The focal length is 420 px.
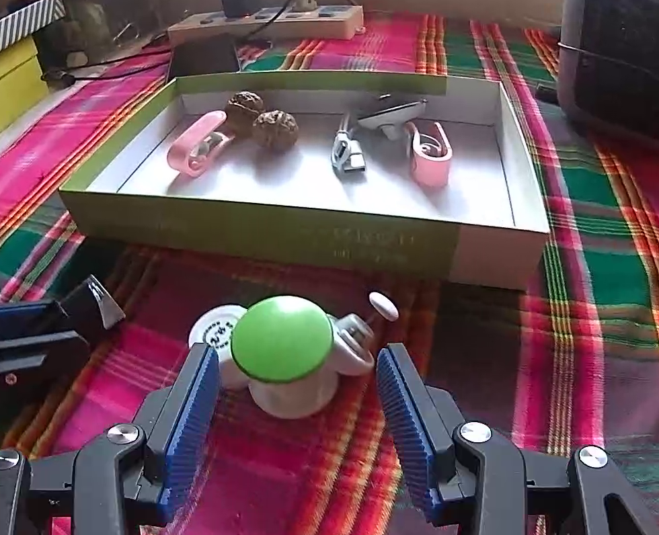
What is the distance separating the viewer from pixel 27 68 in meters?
0.38

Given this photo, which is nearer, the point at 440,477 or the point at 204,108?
the point at 440,477

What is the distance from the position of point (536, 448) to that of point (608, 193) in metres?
0.17

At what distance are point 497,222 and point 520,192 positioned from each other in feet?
0.06

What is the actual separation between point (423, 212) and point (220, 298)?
0.11 metres

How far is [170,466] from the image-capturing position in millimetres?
70

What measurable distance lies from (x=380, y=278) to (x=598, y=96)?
22.2cm

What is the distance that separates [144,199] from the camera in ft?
0.58

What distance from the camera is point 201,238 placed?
0.19m

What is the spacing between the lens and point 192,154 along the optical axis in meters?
0.23

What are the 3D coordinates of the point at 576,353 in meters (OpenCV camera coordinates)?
(0.103, 0.036, 0.147)

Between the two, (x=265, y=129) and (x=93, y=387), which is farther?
(x=265, y=129)

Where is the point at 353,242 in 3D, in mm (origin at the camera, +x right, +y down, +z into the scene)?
(10, -10, 170)

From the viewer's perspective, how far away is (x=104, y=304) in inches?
6.30

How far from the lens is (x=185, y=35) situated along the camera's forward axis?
0.46m

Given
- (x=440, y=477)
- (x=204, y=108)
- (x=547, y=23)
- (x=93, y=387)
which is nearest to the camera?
(x=440, y=477)

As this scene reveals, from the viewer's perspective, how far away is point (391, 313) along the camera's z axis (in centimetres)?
14.1
